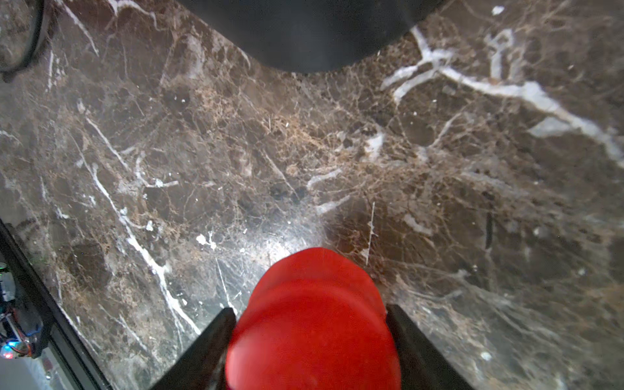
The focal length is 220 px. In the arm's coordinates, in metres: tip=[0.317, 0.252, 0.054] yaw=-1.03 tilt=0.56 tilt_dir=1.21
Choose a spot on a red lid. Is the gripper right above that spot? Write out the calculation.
Red lid: pixel (314, 337)
Spot straight below the gripper: (312, 318)
Error right in the image ≈ 0.011 m
Error up in the image ≈ 0.011 m, ignoring height (the point only appears below the landing spot because of the viewpoint)
Image right, in the arm's axes = (cos(yaw), sin(yaw)) = (cos(-1.03), sin(-1.03)) = (0.515, -0.857)
Image up, in the arm's axes = (-sin(yaw), cos(yaw)) = (0.857, 0.515)
Move = error right · image right + error up · image up = 0.011 · (0.515, -0.857) + 0.011 · (0.857, 0.515) = (0.015, -0.004) m
New position = tip + move = (0.317, 0.252) + (0.015, -0.004) = (0.332, 0.248) m
Distance to move = √(0.015² + (-0.004)²) = 0.016 m
Lined up (within 0.02 m)? 0.016 < 0.02, so yes
